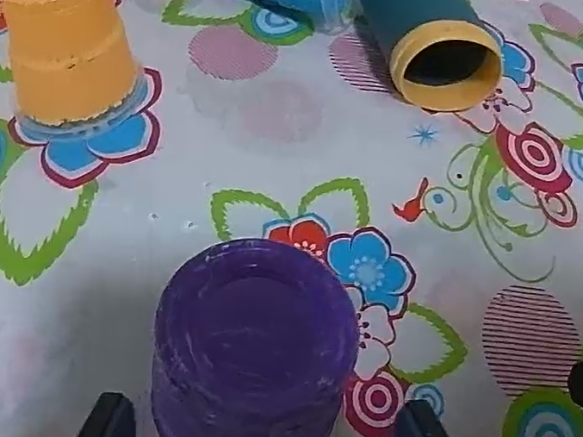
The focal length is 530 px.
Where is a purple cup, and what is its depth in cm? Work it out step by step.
Pixel: (255, 332)
Edges: (154, 361), (351, 370)
Span in pixels = sqrt((351 - 154)^2 + (370 - 361)^2) = 197 px
Physical span ≈ 5.0 cm
Depth = focal length * physical span / span in pixels = 530 * 5.0 / 197 = 13.5 cm
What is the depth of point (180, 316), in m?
0.13
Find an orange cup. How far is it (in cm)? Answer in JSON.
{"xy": [73, 63], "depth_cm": 22.6}
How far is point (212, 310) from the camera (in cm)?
13.5
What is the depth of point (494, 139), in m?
0.29
